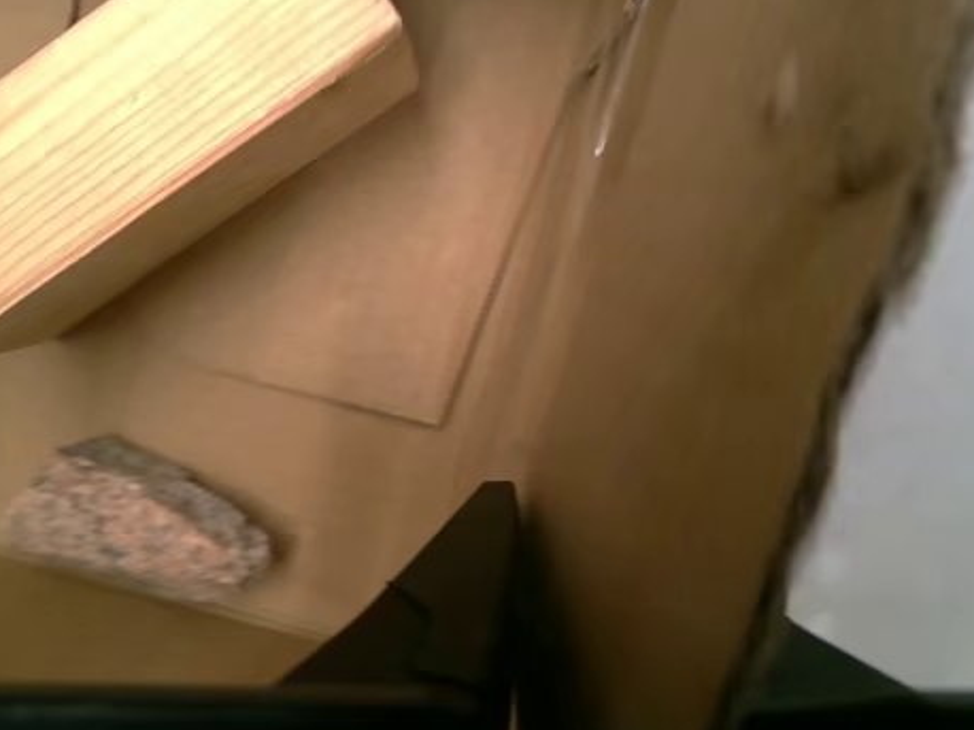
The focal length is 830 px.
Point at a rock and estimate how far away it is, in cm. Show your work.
Location: (115, 511)
Endpoints: (32, 485), (271, 554)
Apparent size = √((271 − 32)² + (554 − 485)²) = 249 px
Actual size ≈ 6.2 cm
Distance from the camera = focal length × actual size ÷ apparent size = 830 × 6.2 ÷ 249 = 20.7 cm
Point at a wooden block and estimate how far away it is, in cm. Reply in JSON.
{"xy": [256, 45], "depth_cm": 16.0}
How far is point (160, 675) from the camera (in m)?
0.191
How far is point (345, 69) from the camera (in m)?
0.163
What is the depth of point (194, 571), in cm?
20.9
